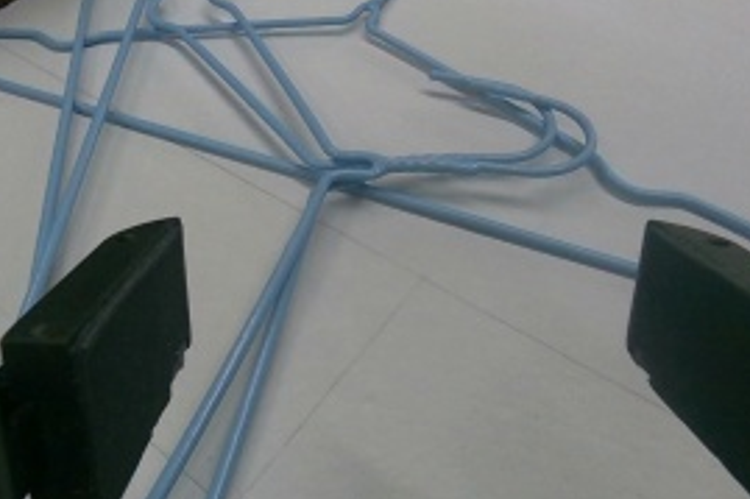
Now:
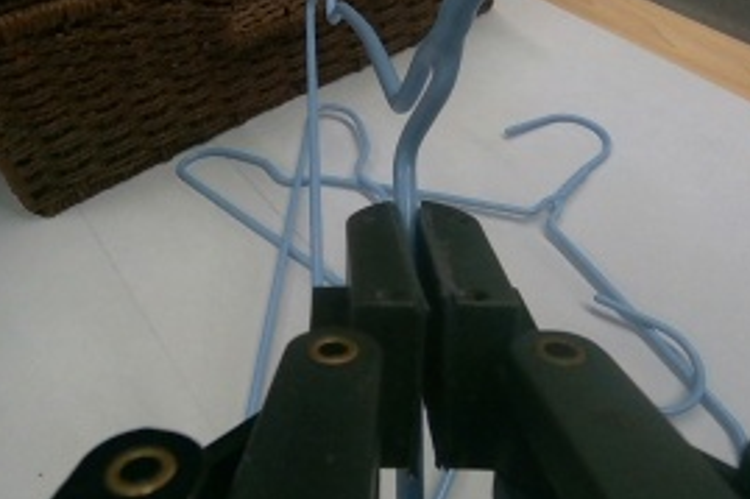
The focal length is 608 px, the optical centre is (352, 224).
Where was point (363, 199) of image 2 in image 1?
[160, 44]
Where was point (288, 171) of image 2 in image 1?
[66, 36]
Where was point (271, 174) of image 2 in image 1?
[45, 43]
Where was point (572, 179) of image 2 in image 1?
out of view
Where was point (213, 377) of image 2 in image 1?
out of view
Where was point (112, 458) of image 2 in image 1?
on the gripper
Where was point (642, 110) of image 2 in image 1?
out of view
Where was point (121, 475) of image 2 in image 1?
on the gripper
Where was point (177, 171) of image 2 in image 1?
out of view
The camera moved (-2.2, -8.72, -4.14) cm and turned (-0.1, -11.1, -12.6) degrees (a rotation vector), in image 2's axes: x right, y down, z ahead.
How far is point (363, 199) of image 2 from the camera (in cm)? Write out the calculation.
In image 1: (160, 44)
Lens distortion: small
Without the rotation = (160, 44) rotated by (0.1, 11.1, 12.6) degrees = (324, 25)
Shift in y = 25 − 199 = -174 px
Pixels from centre = 25 − 224 = -199 px
Depth = (focal length × move down − pixels from centre × move ahead) ÷ shift = (608 × (-8.72) − (-199) × (-4.14)) ÷ (-174) = (-5301.76 − 823.86) ÷ (-174) = -6125.62 ÷ (-174) = 35.2 cm
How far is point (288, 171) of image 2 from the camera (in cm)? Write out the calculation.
In image 1: (66, 36)
Lens distortion: small
Without the rotation = (66, 36) rotated by (0.1, 11.1, 12.6) degrees = (242, 4)
Shift in y = 4 − 171 = -167 px
Pixels from centre = 4 − 224 = -220 px
Depth = (focal length × move down − pixels from centre × move ahead) ÷ shift = (608 × (-8.72) − (-220) × (-4.14)) ÷ (-167) = (-5301.76 − 910.8) ÷ (-167) = -6212.56 ÷ (-167) = 37.2 cm
